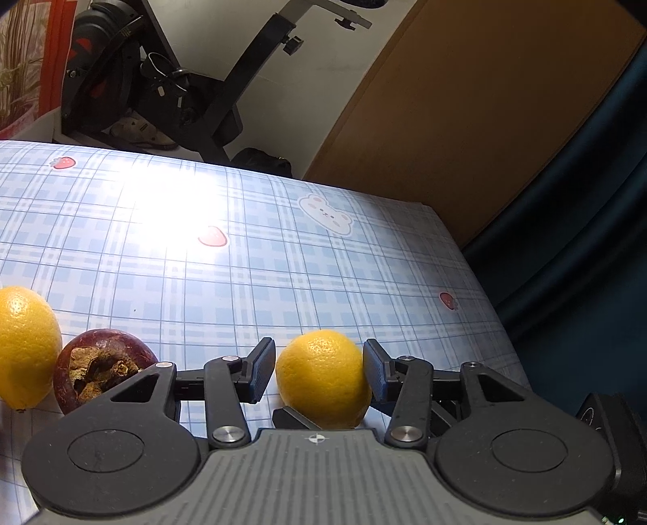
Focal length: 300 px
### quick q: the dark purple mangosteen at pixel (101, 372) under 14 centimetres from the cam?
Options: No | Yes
Yes

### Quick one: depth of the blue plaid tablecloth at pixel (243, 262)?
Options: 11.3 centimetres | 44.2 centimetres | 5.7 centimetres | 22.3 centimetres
22.3 centimetres

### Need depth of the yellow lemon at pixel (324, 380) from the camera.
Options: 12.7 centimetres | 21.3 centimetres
12.7 centimetres

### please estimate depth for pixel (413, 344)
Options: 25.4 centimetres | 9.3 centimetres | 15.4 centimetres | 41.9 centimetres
25.4 centimetres

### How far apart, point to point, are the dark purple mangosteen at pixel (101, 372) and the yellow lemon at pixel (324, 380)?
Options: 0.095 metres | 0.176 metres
0.095 metres

